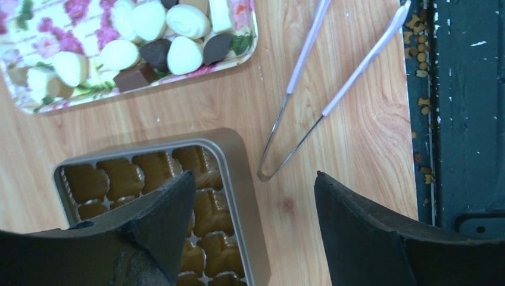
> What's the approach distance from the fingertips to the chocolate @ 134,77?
12.0 cm
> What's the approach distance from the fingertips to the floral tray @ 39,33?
19.0 cm
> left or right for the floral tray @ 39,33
Left
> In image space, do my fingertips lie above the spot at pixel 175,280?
Yes
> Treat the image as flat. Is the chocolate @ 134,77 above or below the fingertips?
Above
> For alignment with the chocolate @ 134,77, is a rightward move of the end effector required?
No
